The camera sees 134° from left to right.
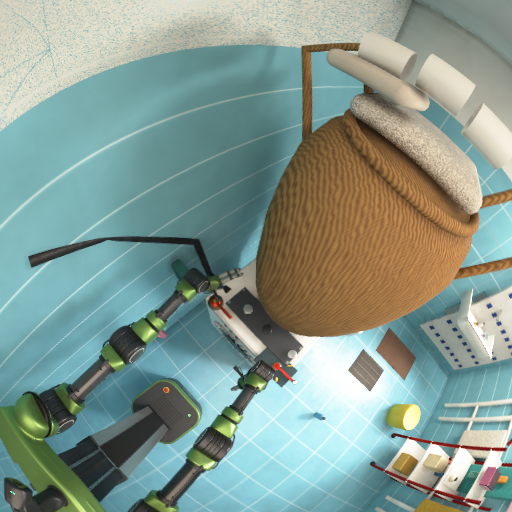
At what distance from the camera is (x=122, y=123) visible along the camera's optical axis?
15.53 inches

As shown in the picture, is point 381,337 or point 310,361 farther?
point 381,337

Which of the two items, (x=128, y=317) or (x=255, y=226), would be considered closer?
(x=128, y=317)

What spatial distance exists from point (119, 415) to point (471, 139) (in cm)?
263.1

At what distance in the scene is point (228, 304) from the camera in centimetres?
116.9

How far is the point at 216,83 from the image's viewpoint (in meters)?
0.489

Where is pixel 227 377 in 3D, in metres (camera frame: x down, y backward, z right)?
(1.081, -1.735, -0.253)

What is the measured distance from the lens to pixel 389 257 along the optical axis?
0.394m

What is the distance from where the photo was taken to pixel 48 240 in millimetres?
425

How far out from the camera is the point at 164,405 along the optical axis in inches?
52.09

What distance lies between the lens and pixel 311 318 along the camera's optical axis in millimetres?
709

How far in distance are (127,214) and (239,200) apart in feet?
2.085

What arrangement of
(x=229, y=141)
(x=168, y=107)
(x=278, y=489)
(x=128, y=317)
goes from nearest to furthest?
1. (x=168, y=107)
2. (x=229, y=141)
3. (x=128, y=317)
4. (x=278, y=489)

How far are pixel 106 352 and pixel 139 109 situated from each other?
2.269 feet

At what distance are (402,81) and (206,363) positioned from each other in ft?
6.934

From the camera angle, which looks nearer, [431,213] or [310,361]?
[431,213]

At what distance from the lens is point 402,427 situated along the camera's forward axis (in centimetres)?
137.5

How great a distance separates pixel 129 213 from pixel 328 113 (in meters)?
1.181

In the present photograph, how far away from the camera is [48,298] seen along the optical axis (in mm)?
531

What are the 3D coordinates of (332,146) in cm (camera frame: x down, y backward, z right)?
(-25.1, -43.9, 17.6)

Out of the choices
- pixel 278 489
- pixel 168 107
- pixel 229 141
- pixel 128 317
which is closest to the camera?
pixel 168 107

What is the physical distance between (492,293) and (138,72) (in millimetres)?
2667

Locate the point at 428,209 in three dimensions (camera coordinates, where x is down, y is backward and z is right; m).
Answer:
(-0.089, -0.322, 0.330)
